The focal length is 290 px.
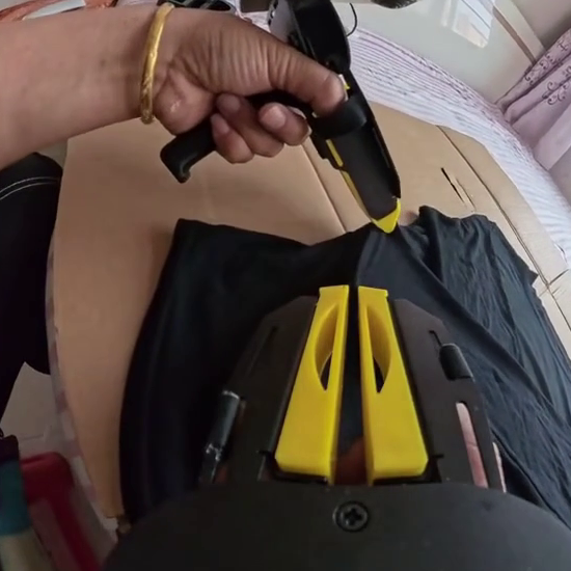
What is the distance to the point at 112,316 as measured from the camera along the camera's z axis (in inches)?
9.93

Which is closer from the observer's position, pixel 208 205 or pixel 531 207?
pixel 208 205

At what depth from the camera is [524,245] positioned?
68.2 centimetres

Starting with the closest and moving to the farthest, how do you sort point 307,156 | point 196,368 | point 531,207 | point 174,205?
point 196,368 < point 174,205 < point 307,156 < point 531,207

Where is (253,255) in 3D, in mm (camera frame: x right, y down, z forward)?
(-34, -31, 313)

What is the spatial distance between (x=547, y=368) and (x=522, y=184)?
3.803 feet

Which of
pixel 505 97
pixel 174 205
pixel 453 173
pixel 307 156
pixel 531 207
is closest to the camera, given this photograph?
pixel 174 205

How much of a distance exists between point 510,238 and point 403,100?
0.660 m

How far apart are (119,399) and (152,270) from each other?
12.5cm

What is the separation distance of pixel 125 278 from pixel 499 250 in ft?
2.386

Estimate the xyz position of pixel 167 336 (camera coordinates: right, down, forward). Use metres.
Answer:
(-0.107, 0.044, 0.254)

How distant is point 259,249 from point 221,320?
0.089m

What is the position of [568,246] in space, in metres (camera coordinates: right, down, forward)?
(1.405, -0.216, 1.004)

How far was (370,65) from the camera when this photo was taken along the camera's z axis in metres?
0.952

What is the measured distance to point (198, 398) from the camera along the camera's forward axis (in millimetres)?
237

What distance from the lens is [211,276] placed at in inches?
11.37

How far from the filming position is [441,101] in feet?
3.793

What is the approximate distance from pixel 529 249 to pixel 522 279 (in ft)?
0.800

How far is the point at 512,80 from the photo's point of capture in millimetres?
1560

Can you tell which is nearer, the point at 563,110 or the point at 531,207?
the point at 531,207

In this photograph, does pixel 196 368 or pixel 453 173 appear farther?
pixel 453 173

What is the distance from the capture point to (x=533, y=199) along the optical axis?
1.060 meters

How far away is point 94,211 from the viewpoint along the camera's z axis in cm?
29.1
